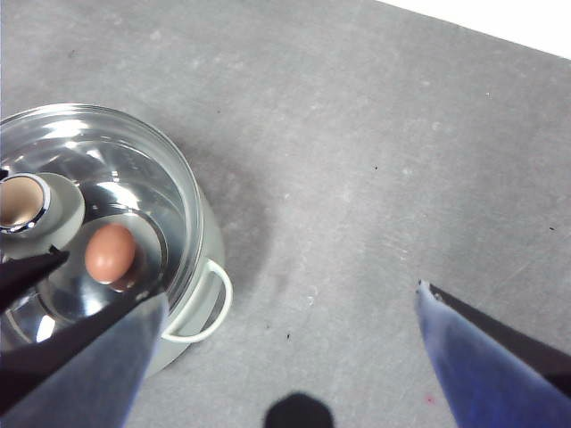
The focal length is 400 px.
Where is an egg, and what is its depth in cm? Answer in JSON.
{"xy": [110, 252], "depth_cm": 38.3}
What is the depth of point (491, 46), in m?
0.60
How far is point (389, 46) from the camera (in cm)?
59.9
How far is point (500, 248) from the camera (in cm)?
48.2
